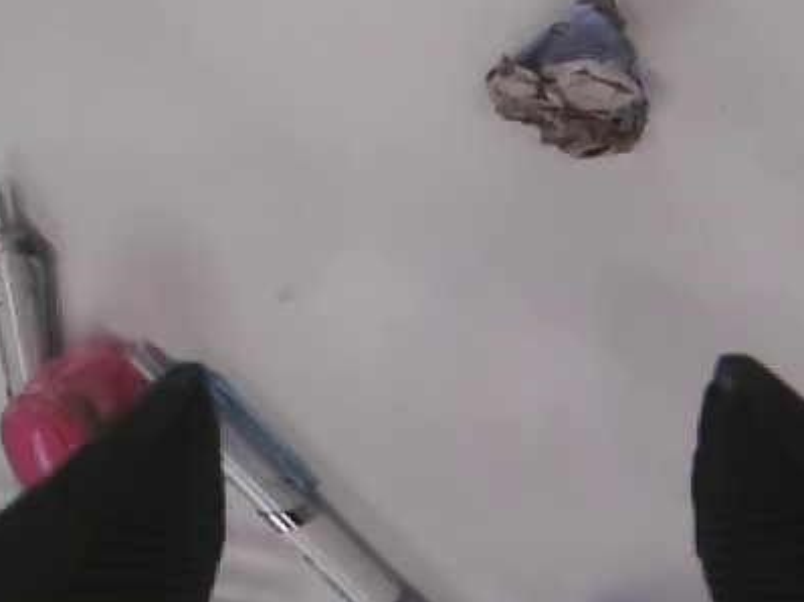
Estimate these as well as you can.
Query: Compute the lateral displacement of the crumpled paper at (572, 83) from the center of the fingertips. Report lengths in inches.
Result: 1.1in right, roughly.
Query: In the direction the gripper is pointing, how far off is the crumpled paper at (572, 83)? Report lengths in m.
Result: About 0.105m, forward only.
